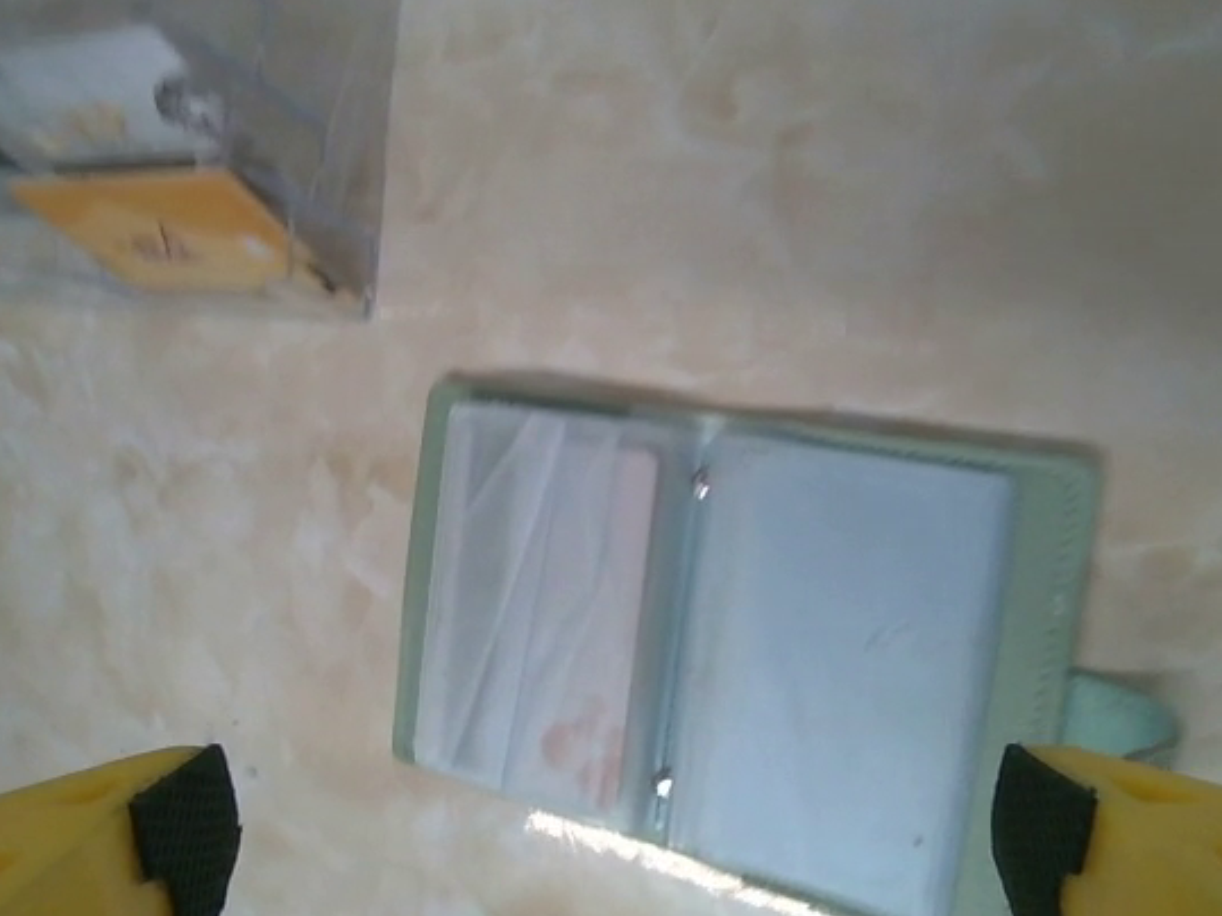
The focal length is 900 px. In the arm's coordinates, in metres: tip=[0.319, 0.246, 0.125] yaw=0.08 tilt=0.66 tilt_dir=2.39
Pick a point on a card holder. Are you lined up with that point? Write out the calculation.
Card holder: pixel (749, 660)
Spot straight below the gripper: (847, 631)
Error right in the picture ≈ -0.022 m
Error up in the picture ≈ -0.008 m
Picture right, in the arm's axes = (cos(yaw), sin(yaw)) = (cos(0.08), sin(0.08)) = (0.997, 0.080)
Picture up, in the arm's axes = (-sin(yaw), cos(yaw)) = (-0.080, 0.997)
Move = error right · picture right + error up · picture up = -0.022 · (0.997, 0.080) + (-0.008) · (-0.080, 0.997) = (-0.021, -0.010) m
Target = tip + move = (0.319, 0.246) + (-0.021, -0.010) = (0.298, 0.236) m
Length of the move = √((-0.021)² + (-0.010)²) = 0.023 m
Lined up (within 0.02 m)? 0.023 ≥ 0.02, so no
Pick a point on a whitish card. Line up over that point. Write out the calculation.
Whitish card: pixel (91, 80)
Spot straight below the gripper: (847, 631)
Error right in the picture ≈ -0.166 m
Error up in the picture ≈ 0.128 m
Picture right, in the arm's axes = (cos(yaw), sin(yaw)) = (cos(0.08), sin(0.08)) = (0.997, 0.080)
Picture up, in the arm's axes = (-sin(yaw), cos(yaw)) = (-0.080, 0.997)
Move = error right · picture right + error up · picture up = -0.166 · (0.997, 0.080) + 0.128 · (-0.080, 0.997) = (-0.176, 0.114) m
Target = tip + move = (0.319, 0.246) + (-0.176, 0.114) = (0.143, 0.360) m
Length of the move = √((-0.176)² + 0.114²) = 0.210 m
Lined up to begin with (within 0.02 m)? 0.210 ≥ 0.02, so no
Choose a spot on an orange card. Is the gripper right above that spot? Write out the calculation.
Orange card: pixel (157, 230)
Spot straight below the gripper: (847, 631)
Error right in the picture ≈ -0.181 m
Error up in the picture ≈ 0.101 m
Picture right, in the arm's axes = (cos(yaw), sin(yaw)) = (cos(0.08), sin(0.08)) = (0.997, 0.080)
Picture up, in the arm's axes = (-sin(yaw), cos(yaw)) = (-0.080, 0.997)
Move = error right · picture right + error up · picture up = -0.181 · (0.997, 0.080) + 0.101 · (-0.080, 0.997) = (-0.189, 0.086) m
Target = tip + move = (0.319, 0.246) + (-0.189, 0.086) = (0.130, 0.332) m
Length of the move = √((-0.189)² + 0.086²) = 0.208 m
Lined up (within 0.02 m)? 0.208 ≥ 0.02, so no
